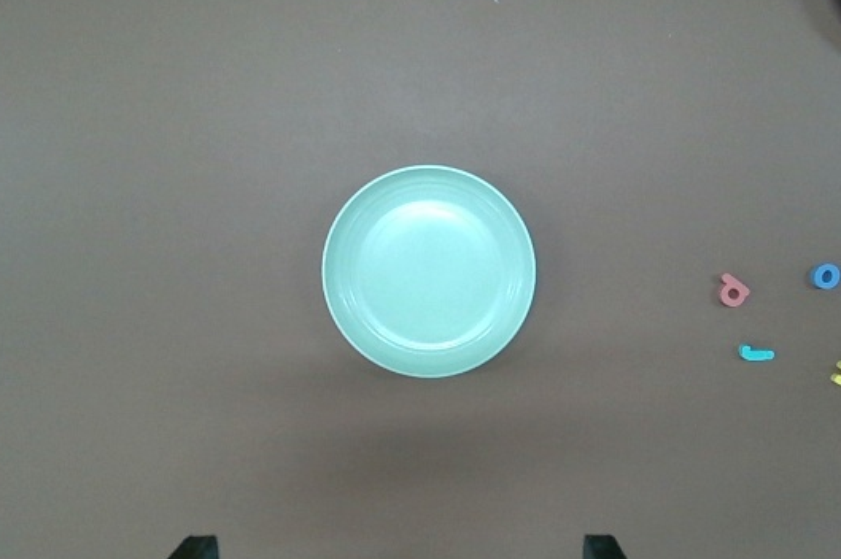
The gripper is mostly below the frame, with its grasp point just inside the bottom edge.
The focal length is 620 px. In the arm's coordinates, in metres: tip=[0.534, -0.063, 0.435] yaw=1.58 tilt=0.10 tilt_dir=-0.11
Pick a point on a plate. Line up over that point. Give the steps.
Plate: pixel (428, 269)
Spot straight below the gripper: (436, 297)
Offset right in the picture ≈ -0.008 m
Offset up in the picture ≈ 0.027 m
Picture right, in the arm's axes = (cos(yaw), sin(yaw)) = (cos(1.58), sin(1.58)) = (-0.009, 1.000)
Picture up, in the arm's axes = (-sin(yaw), cos(yaw)) = (-1.000, -0.009)
Move = offset right × picture right + offset up × picture up = -0.008 × (-0.009, 1.000) + 0.027 × (-1.000, -0.009) = (-0.027, -0.008) m
New position = tip + move = (0.534, -0.063) + (-0.027, -0.008) = (0.507, -0.071) m
Distance to move = √((-0.027)² + (-0.008)²) = 0.028 m
Lined up to begin with (within 0.02 m)? 0.028 ≥ 0.02, so no
